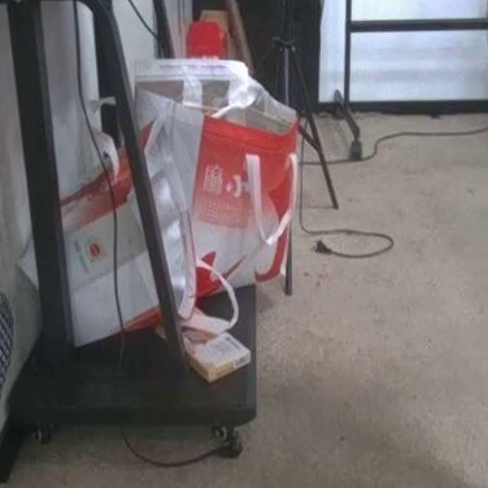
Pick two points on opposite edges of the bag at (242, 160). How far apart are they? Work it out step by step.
Real span: about 22.7 cm
Opposite edges: (180, 181), (297, 142)
Apparent span = sqrt((297 - 180)^2 + (181 - 142)^2) = 123 px
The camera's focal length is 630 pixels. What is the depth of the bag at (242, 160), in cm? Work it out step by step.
Distance from the camera = focal length * real span / apparent span = 630 * 22.7 / 123 = 116.3 cm
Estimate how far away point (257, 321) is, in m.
1.370
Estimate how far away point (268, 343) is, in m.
1.313
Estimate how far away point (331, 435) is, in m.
1.086
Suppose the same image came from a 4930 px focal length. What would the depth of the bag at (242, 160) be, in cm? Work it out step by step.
Distance from the camera = focal length * real span / apparent span = 4930 * 22.7 / 123 = 909.8 cm
